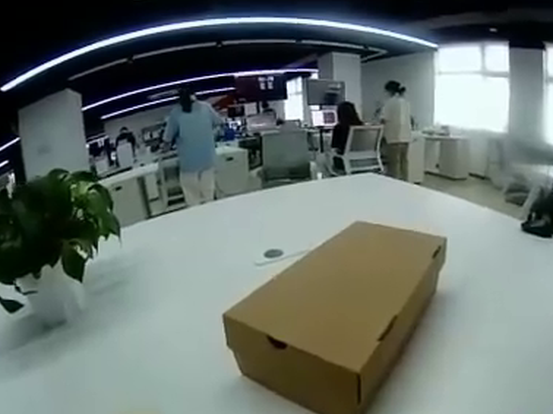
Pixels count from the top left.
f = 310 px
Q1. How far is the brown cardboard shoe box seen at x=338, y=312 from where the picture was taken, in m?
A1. 0.27 metres

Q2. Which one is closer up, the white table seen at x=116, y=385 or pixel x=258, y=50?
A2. the white table seen at x=116, y=385

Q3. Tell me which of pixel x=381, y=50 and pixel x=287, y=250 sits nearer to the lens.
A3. pixel x=287, y=250

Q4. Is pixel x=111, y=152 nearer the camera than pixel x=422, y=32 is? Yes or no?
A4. no

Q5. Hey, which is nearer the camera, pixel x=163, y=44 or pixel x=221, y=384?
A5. pixel x=221, y=384

